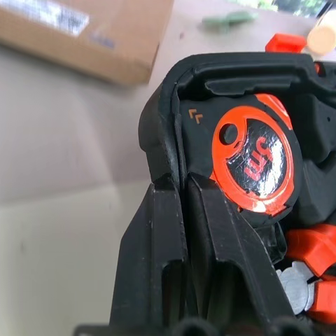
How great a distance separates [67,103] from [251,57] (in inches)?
4.96

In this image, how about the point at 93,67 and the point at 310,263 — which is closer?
the point at 310,263

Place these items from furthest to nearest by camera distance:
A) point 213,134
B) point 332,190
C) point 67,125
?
point 67,125
point 332,190
point 213,134

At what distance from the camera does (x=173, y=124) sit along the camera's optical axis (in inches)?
3.93

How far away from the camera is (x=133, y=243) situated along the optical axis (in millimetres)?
64

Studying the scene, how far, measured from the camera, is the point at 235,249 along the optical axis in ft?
0.209

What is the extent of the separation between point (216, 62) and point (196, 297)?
0.291ft

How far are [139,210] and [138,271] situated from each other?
0.018 meters

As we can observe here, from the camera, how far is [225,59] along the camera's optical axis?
11.6 centimetres

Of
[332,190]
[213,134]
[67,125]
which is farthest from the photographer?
[67,125]

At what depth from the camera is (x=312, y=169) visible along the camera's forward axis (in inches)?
5.20

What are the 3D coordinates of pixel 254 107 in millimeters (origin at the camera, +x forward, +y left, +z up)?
(125, -39, 27)

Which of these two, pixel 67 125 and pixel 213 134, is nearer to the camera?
pixel 213 134

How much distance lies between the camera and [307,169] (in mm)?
132

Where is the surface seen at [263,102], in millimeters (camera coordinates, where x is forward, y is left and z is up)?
(129, -44, 30)

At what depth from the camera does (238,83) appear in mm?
122

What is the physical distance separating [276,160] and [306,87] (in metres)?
0.044

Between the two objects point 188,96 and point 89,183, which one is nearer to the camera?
point 188,96

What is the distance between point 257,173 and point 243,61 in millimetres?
49

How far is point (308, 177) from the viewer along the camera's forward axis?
13.1 centimetres

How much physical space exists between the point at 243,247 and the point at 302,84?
0.358 ft

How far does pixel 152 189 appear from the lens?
0.271 ft

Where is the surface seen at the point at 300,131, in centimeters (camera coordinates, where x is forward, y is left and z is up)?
(14.1, -6.6, 1.9)
